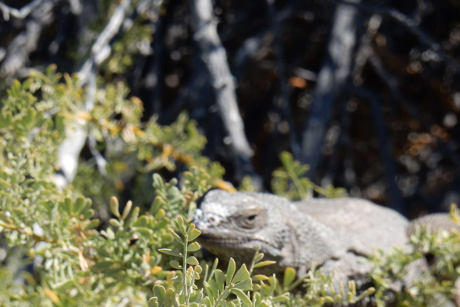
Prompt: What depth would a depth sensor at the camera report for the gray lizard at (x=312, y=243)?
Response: 20.0 inches

